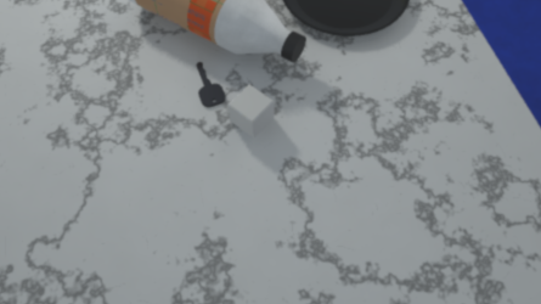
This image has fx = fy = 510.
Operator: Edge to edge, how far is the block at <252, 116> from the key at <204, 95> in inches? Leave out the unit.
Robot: 0.8
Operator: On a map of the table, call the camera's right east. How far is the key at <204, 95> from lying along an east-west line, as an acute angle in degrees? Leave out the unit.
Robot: 69
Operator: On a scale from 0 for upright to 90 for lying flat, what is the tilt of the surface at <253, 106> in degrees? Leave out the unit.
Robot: 90
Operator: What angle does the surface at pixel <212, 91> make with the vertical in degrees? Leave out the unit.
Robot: 90
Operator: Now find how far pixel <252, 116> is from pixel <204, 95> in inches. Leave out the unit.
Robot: 2.9
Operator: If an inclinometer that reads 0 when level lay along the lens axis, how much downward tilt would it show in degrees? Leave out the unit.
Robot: 62
